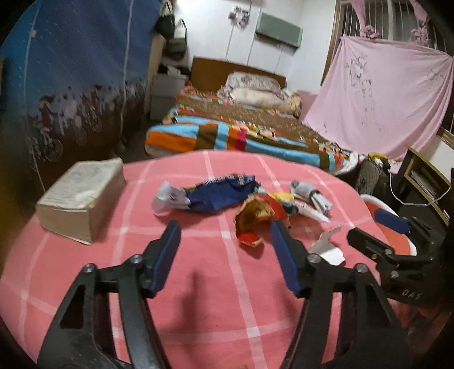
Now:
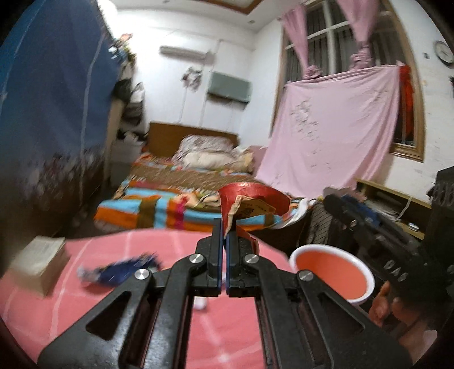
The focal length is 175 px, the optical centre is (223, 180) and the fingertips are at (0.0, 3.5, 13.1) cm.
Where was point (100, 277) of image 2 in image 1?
[189, 200]
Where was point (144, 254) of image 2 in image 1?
[234, 174]
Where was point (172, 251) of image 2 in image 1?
[263, 172]
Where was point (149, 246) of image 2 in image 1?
[233, 167]
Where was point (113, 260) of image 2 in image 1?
[197, 180]
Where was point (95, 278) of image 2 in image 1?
[185, 201]
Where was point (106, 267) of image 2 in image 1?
[194, 186]
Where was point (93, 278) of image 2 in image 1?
[183, 201]
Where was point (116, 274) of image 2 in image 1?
[209, 196]
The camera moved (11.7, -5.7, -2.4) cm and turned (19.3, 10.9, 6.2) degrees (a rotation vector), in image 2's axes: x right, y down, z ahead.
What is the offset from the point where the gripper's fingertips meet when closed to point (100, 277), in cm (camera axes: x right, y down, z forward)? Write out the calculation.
Same point in image 1: (189, 200)
Lens distortion: too large to triangulate
Depth by eye ~ 17.7 cm
Right of the camera ~ -18.0 cm
Down from the camera ~ 14.1 cm
From the fingertips = (right, down, depth) - fingertips = (-18.0, 14.1, 17.7) - (0.0, 3.5, 13.1) = (-18.0, 10.6, 4.6) cm
Between the fingers? no
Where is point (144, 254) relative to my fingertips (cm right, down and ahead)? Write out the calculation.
Same point in image 1: (234, 174)
Lens distortion: too large to triangulate
Depth by eye ~ 28.9 cm
Right of the camera ~ -15.2 cm
Down from the camera ~ 14.2 cm
From the fingertips = (right, down, depth) - fingertips = (-15.2, 14.2, 28.9) - (0.0, 3.5, 13.1) = (-15.2, 10.7, 15.8) cm
Between the fingers? no
